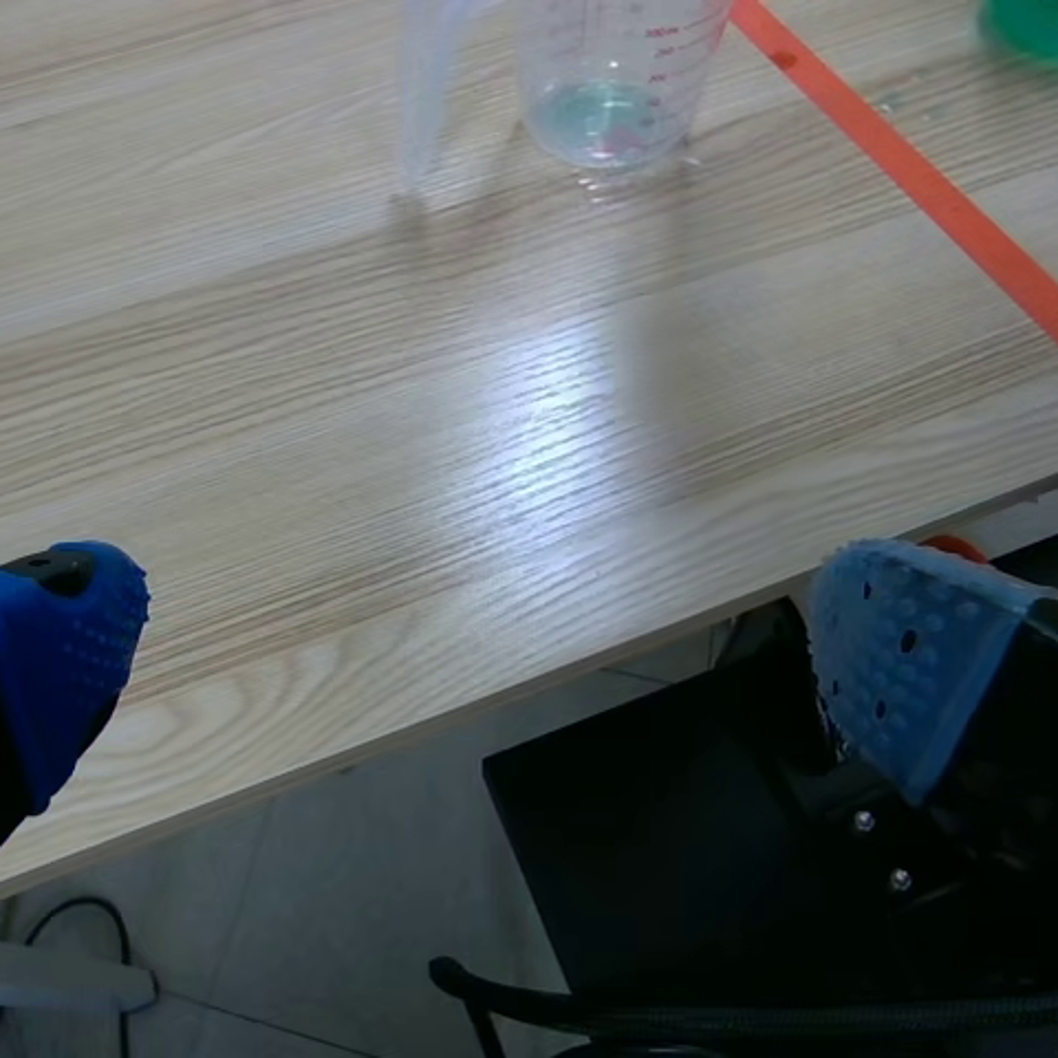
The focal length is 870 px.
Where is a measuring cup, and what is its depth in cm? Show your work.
Pixel: (611, 67)
Endpoints: (521, 83), (702, 83)
Apparent size = 702 - 521 = 181 px
True size ~ 6.9 cm
Depth = focal length * true size / apparent size = 870 * 6.9 / 181 = 33.2 cm
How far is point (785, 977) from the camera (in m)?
0.406
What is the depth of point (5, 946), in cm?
66.8
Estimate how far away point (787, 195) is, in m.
0.343
